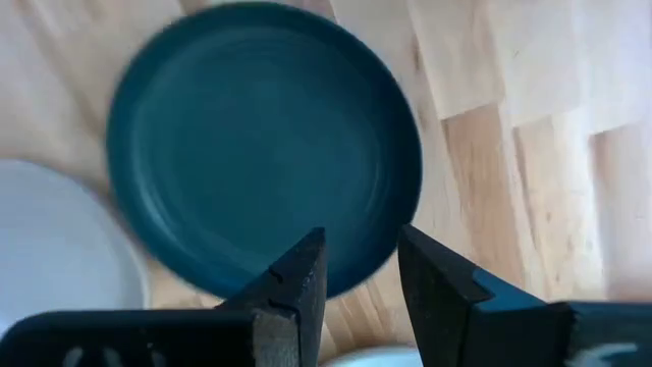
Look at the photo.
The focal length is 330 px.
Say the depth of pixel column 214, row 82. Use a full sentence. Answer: Seen from the camera, pixel column 214, row 82 lies at a depth of 0.209 m.
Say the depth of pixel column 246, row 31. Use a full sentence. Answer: Seen from the camera, pixel column 246, row 31 lies at a depth of 0.191 m.
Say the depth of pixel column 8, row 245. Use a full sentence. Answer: Seen from the camera, pixel column 8, row 245 lies at a depth of 0.264 m.
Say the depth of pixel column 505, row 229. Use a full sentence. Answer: Seen from the camera, pixel column 505, row 229 lies at a depth of 0.247 m.
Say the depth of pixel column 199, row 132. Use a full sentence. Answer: Seen from the camera, pixel column 199, row 132 lies at a depth of 0.221 m.
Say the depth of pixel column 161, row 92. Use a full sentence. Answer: Seen from the camera, pixel column 161, row 92 lies at a depth of 0.205 m.
